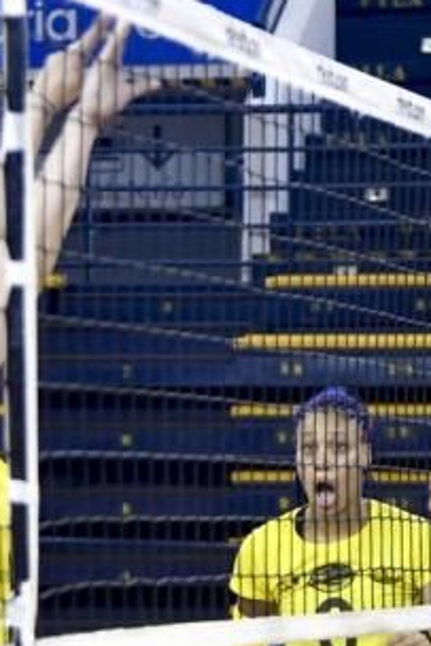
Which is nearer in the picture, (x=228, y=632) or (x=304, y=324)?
(x=228, y=632)

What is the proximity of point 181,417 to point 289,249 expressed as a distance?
0.95 m

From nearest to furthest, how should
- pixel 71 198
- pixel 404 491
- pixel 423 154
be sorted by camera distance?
1. pixel 71 198
2. pixel 404 491
3. pixel 423 154

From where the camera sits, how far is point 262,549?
6290mm

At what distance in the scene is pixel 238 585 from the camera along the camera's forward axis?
619 cm

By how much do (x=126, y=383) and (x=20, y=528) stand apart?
612 centimetres

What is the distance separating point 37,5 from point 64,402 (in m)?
2.23

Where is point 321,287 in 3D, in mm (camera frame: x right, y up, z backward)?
(471, 155, -11292)

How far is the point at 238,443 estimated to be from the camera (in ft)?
36.0

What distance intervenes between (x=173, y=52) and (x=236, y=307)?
1.36 metres

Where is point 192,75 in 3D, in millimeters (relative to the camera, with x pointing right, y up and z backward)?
(-103, 1097, -11352)

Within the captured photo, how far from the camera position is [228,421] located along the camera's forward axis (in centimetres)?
1059

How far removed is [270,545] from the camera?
6.29m

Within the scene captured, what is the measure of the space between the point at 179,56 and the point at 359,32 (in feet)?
9.20

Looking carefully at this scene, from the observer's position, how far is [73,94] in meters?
4.53

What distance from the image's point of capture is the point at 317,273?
12139mm

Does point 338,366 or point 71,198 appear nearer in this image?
point 71,198

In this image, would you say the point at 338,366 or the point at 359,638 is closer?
the point at 359,638

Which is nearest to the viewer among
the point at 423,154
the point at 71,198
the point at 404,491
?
the point at 71,198

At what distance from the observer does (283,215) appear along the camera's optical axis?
36.5 ft

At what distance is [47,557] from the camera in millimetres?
10057

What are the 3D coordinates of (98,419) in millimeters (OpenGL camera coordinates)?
(-447, -370, -9741)

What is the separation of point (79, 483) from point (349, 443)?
541 centimetres
